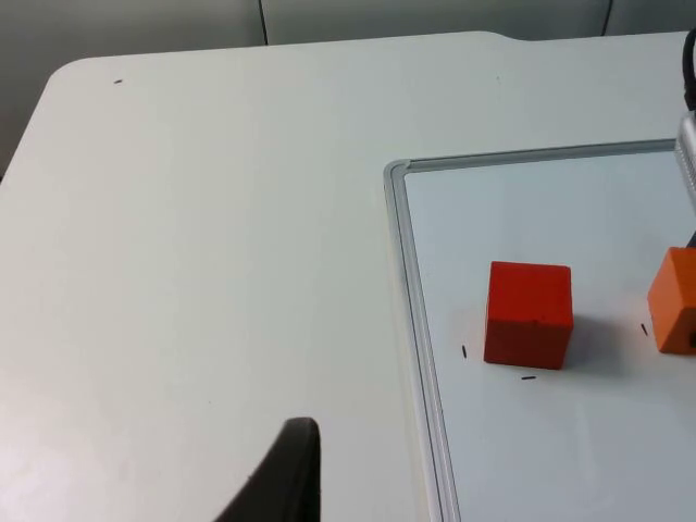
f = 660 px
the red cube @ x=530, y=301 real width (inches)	2.0
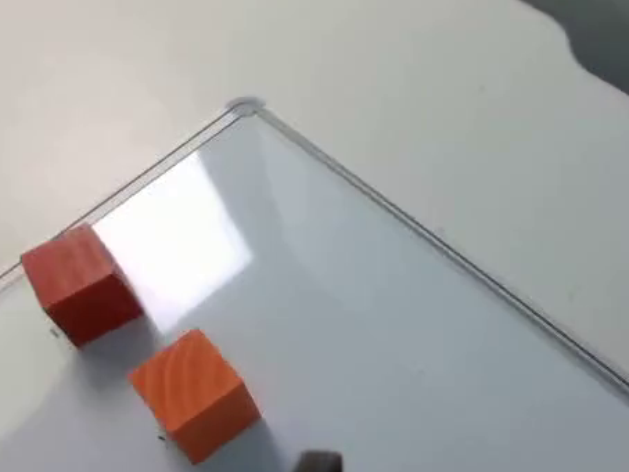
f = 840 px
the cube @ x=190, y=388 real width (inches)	1.9
